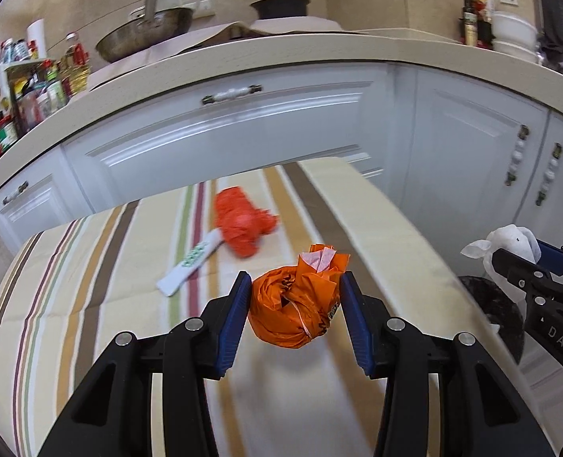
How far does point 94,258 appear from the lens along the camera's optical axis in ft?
0.907

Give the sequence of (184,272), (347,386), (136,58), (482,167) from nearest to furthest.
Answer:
(347,386) → (184,272) → (482,167) → (136,58)

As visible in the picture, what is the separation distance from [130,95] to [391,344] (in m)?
0.494

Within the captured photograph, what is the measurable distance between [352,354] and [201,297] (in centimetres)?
14.0

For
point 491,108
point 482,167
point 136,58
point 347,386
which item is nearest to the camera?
point 347,386

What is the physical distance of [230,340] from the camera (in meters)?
0.079

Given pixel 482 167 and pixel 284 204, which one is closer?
pixel 284 204

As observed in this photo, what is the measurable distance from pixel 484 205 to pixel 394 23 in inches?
23.19

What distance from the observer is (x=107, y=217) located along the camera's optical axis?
0.355m

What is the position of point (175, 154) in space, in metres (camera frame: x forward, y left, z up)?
(0.453, 0.219, 0.148)

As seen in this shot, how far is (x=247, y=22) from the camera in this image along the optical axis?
708 millimetres

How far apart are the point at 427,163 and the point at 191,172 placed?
0.558 m

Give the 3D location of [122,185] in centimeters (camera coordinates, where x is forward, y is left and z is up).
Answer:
(44.9, 34.8, 8.9)

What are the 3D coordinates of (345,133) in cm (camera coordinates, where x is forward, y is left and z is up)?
(55.0, -15.3, 23.1)

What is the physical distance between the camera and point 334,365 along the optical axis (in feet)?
0.498

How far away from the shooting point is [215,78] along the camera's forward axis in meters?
0.383

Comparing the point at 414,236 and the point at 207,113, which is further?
the point at 207,113

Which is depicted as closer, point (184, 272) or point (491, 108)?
point (184, 272)

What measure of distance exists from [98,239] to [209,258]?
0.740ft

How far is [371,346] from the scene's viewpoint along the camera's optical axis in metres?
0.068

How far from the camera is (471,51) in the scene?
24.4 cm

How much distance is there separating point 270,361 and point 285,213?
0.175m

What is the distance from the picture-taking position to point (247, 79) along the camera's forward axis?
402 millimetres
